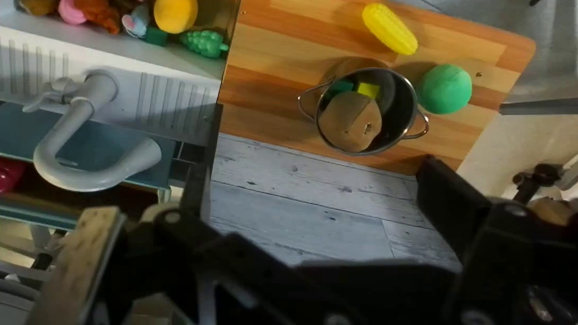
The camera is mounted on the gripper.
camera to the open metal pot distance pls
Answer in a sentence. The distance between the lens and the open metal pot is 0.534 m.
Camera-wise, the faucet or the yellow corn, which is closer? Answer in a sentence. From the camera's viewpoint, the closer of the faucet and the yellow corn is the faucet.
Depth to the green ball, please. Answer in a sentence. Looking through the camera, the green ball is about 0.499 m away.
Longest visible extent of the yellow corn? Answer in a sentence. The actual length of the yellow corn is close to 0.089 m.
